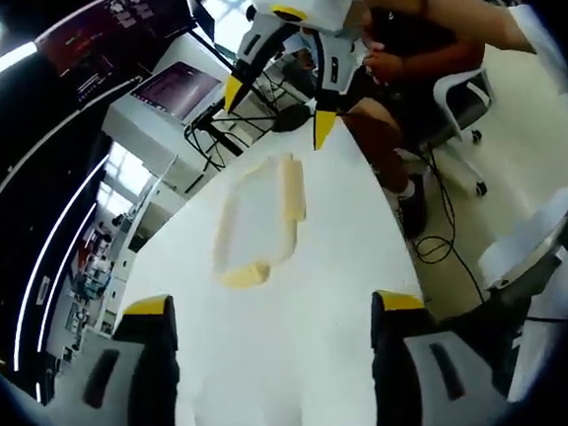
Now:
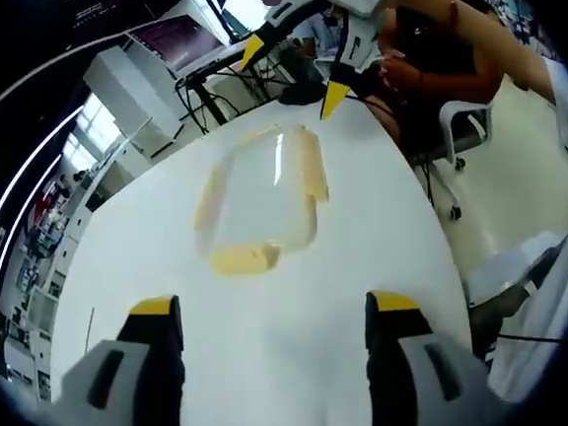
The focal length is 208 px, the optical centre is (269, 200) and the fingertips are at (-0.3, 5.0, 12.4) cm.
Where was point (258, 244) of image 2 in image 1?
[253, 263]
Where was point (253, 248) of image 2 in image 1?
[250, 266]
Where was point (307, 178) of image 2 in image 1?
[289, 205]
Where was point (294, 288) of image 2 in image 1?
[279, 294]
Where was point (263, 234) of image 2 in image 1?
[258, 255]
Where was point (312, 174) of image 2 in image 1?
[293, 200]
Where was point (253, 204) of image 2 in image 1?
[252, 232]
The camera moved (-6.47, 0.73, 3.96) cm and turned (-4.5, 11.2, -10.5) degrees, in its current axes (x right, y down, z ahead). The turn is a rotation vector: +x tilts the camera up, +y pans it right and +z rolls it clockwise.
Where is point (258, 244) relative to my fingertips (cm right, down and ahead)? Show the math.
Match in image 1: (253, 263)
Lens distortion: small
With the camera's turn undone = (253, 263) rotated by (4.5, -11.2, 10.5) degrees = (202, 240)
Shift in x = 202 − 258 = -56 px
Pixels from centre = 202 − 269 = -67 px
Depth = (focal length × move right − pixels from centre × move ahead) / shift = (208 × (-6.47) − (-67) × 3.96) / (-56) = (-1345.76 − (-265.32)) / (-56) = -1080.44 / (-56) = 19.3 cm
Right of the camera = (x − centre x) × depth / focal length = (258 − 269) × 19.3 / 208 = -1.0 cm
Down from the camera = (y − centre y) × depth / focal length = (244 − 200) × 19.3 / 208 = 4.1 cm
From the fingertips = (right, down, depth) − fingertips = (-1.0, 4.1, 19.3) − (-0.3, 5.0, 12.4) = (-0.7, -0.9, 6.9) cm
Between the fingers? no
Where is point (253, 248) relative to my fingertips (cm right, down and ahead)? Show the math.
Match in image 1: (250, 266)
Lens distortion: small
With the camera's turn undone = (250, 266) rotated by (4.5, -11.2, 10.5) degrees = (198, 242)
Shift in x = 198 − 253 = -55 px
Pixels from centre = 198 − 269 = -71 px
Depth = (focal length × move right − pixels from centre × move ahead) / shift = (208 × (-6.47) − (-71) × 3.96) / (-55) = (-1345.76 − (-281.16)) / (-55) = -1064.6 / (-55) = 19.4 cm
Right of the camera = (x − centre x) × depth / focal length = (253 − 269) × 19.4 / 208 = -1.5 cm
Down from the camera = (y − centre y) × depth / focal length = (248 − 200) × 19.4 / 208 = 4.5 cm
From the fingertips = (right, down, depth) − fingertips = (-1.5, 4.5, 19.4) − (-0.3, 5.0, 12.4) = (-1.2, -0.5, 7.0) cm
Between the fingers? no
